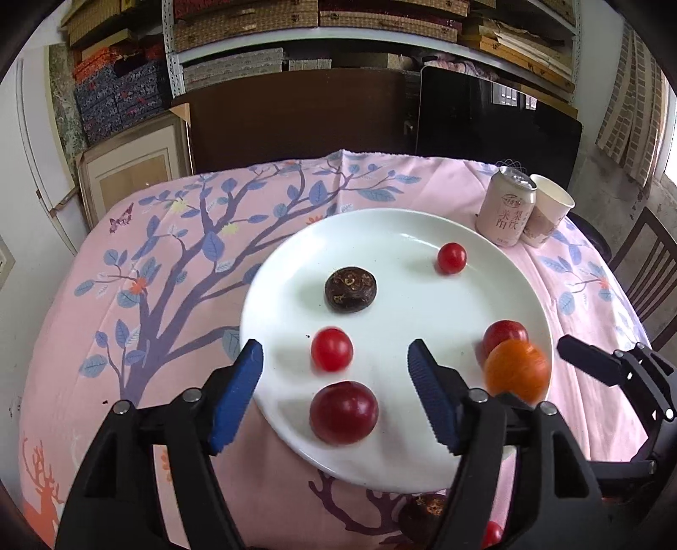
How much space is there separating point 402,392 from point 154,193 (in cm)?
47.9

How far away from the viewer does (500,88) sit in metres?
0.636

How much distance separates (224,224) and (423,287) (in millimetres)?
248

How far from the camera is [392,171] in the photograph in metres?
0.384

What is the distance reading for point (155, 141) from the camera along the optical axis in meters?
0.715

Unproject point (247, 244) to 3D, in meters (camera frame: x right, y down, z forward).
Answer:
(-0.099, -0.039, 0.283)

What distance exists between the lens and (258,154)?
88.0 cm

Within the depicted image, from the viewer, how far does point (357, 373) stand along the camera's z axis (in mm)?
180

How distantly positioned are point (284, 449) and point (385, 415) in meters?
0.072

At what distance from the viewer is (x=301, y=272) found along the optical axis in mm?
229

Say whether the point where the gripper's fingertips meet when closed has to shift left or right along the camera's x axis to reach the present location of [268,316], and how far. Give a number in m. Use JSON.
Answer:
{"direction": "left", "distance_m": 0.051}

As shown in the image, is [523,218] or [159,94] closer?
[523,218]

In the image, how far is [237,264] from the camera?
261 mm

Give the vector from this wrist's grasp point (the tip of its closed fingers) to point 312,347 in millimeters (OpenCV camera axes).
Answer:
(-15, 13, 45)

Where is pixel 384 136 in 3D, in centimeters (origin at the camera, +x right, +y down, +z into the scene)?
(19.2, -54.8, 88.3)

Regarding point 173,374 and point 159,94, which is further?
point 159,94

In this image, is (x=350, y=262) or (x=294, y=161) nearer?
(x=350, y=262)

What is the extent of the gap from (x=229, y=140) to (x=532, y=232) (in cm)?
97.3

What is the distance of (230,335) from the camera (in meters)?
0.201

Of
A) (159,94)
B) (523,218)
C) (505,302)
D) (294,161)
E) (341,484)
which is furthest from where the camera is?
(159,94)

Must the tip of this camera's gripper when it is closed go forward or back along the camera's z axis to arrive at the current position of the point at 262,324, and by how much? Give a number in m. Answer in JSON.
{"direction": "forward", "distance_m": 0.054}

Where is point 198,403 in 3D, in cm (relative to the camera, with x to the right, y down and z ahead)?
(-4.3, 3.9, 6.8)

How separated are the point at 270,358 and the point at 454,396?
132 mm

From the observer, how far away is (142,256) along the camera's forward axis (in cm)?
26.9

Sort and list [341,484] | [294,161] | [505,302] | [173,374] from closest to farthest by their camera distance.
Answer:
[341,484] → [173,374] → [505,302] → [294,161]

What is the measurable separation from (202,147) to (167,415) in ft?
3.402

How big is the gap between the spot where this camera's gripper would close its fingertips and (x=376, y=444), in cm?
7.8
